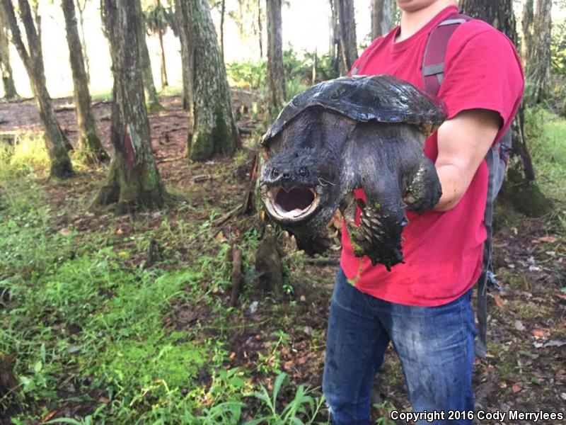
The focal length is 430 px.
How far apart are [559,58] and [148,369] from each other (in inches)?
666

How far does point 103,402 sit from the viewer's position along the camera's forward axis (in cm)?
280

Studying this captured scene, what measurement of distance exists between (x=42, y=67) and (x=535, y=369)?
781 cm

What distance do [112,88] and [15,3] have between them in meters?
12.0

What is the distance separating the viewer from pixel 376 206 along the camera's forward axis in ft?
3.24

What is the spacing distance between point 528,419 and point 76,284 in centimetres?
367

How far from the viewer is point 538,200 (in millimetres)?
4852

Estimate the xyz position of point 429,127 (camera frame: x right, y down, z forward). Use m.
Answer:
(0.39, -0.23, 1.14)

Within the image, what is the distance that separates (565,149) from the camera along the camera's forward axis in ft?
23.1

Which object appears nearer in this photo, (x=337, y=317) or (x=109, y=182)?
(x=337, y=317)

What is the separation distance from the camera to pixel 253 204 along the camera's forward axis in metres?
4.94

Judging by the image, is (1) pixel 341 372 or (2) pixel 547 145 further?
(2) pixel 547 145

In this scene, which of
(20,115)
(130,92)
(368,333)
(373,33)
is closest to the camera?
(368,333)

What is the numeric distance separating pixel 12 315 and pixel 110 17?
363 centimetres

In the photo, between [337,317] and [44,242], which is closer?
[337,317]

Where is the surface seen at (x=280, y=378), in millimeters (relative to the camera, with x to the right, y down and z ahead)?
(-16, 1052, 2717)

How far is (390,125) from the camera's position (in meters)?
1.07

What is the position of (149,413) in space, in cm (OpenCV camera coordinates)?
(-81, 122, 260)

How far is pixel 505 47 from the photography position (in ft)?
4.24

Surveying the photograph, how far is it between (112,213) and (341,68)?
5.63 m

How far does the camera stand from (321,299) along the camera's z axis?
376 cm

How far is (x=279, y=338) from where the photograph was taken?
130 inches

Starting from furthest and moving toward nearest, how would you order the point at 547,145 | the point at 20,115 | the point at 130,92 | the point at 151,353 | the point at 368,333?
the point at 20,115 > the point at 547,145 > the point at 130,92 > the point at 151,353 > the point at 368,333
